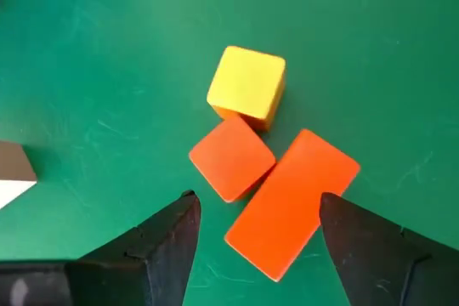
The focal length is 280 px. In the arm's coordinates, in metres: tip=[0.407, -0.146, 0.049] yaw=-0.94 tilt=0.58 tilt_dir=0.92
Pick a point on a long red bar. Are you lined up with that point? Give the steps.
Long red bar: pixel (291, 204)
Spot straight below the gripper: (263, 203)
Error right in the picture: about 0.012 m
Error up in the picture: about 0.000 m
Picture right, in the arm's axes = (cos(yaw), sin(yaw)) = (cos(-0.94), sin(-0.94)) = (0.590, -0.808)
Picture up, in the arm's axes = (-sin(yaw), cos(yaw)) = (0.808, 0.590)
Move = error right * picture right + error up * picture up = 0.012 * (0.590, -0.808) + 0.000 * (0.808, 0.590) = (0.007, -0.010) m
New position = tip + move = (0.407, -0.146) + (0.007, -0.010) = (0.414, -0.156) m
Distance to move = sqrt(0.007^2 + (-0.010)^2) = 0.012 m
Lined up (within 0.02 m)? 0.012 < 0.02, so yes
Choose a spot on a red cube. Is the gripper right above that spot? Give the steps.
Red cube: pixel (231, 158)
Spot straight below the gripper: (263, 203)
Error right in the picture: about -0.012 m
Error up in the picture: about 0.019 m
Picture right, in the arm's axes = (cos(yaw), sin(yaw)) = (cos(-0.94), sin(-0.94)) = (0.590, -0.808)
Picture up, in the arm's axes = (-sin(yaw), cos(yaw)) = (0.808, 0.590)
Move = error right * picture right + error up * picture up = -0.012 * (0.590, -0.808) + 0.019 * (0.808, 0.590) = (0.008, 0.021) m
New position = tip + move = (0.407, -0.146) + (0.008, 0.021) = (0.415, -0.125) m
Distance to move = sqrt(0.008^2 + 0.021^2) = 0.022 m
Lined up (within 0.02 m)? 0.022 >= 0.02, so no
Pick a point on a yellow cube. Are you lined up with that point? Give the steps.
Yellow cube: pixel (247, 82)
Spot straight below the gripper: (263, 203)
Error right in the picture: about -0.004 m
Error up in the picture: about 0.052 m
Picture right, in the arm's axes = (cos(yaw), sin(yaw)) = (cos(-0.94), sin(-0.94)) = (0.590, -0.808)
Picture up, in the arm's axes = (-sin(yaw), cos(yaw)) = (0.808, 0.590)
Move = error right * picture right + error up * picture up = -0.004 * (0.590, -0.808) + 0.052 * (0.808, 0.590) = (0.040, 0.034) m
New position = tip + move = (0.407, -0.146) + (0.040, 0.034) = (0.447, -0.112) m
Distance to move = sqrt(0.040^2 + 0.034^2) = 0.052 m
Lined up (within 0.02 m)? 0.052 >= 0.02, so no
